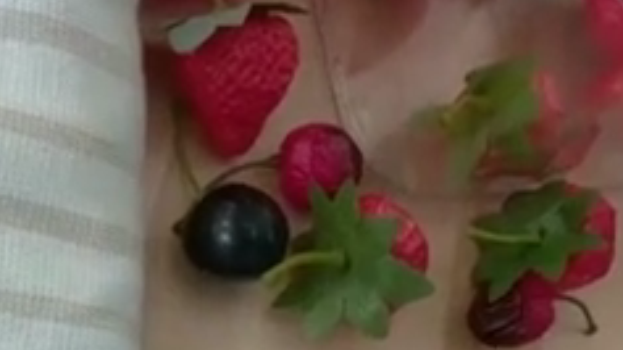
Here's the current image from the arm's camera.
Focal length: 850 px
So how far away from us is the leafy strawberry at pixel [340, 282] in this picture? A rough figure will do.
~213 mm

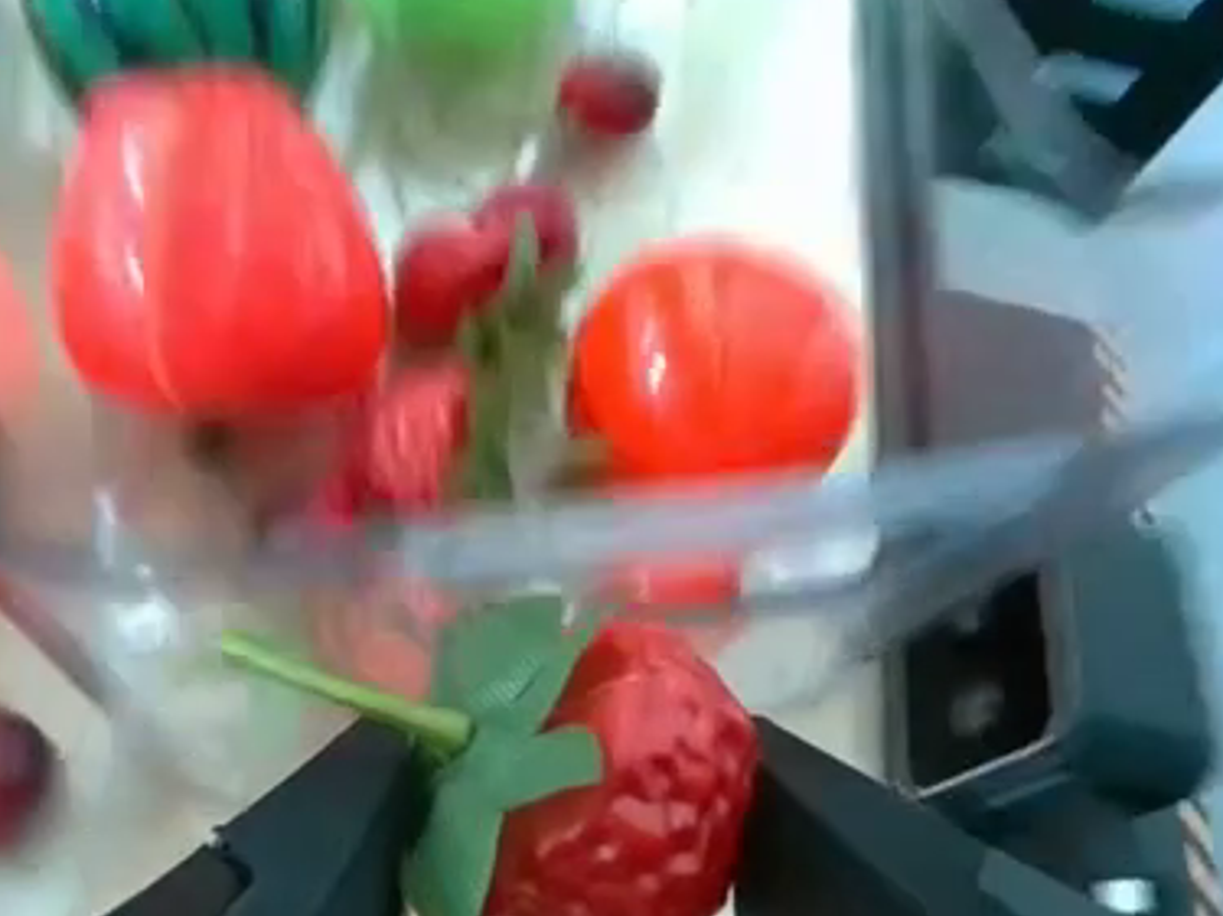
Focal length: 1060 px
So how far away from us is the watermelon at pixel [112, 24] in this picture? A rough figure will do.
~195 mm

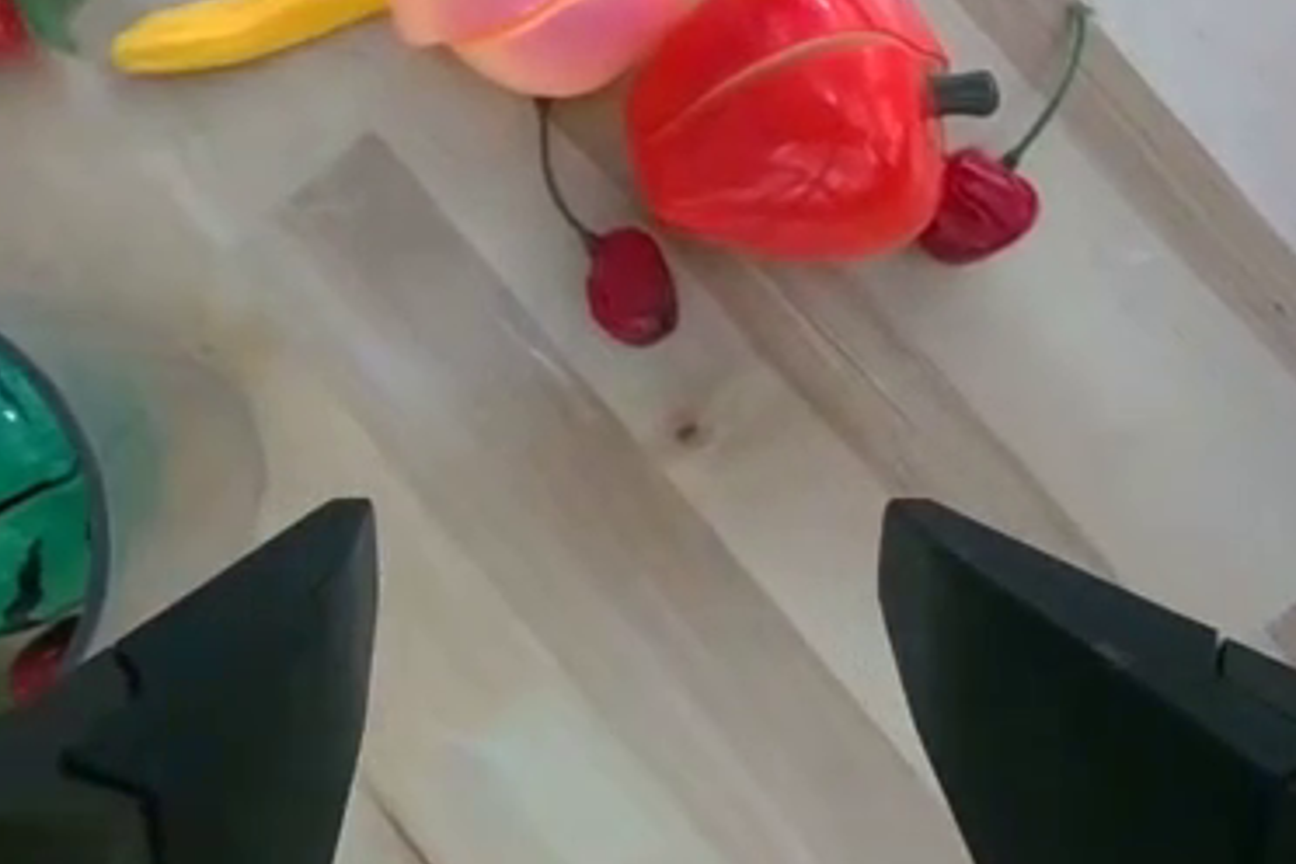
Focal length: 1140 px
So how far away from us is the dark stem at pixel [1081, 12] in this picture? A rough figure will do.
~239 mm

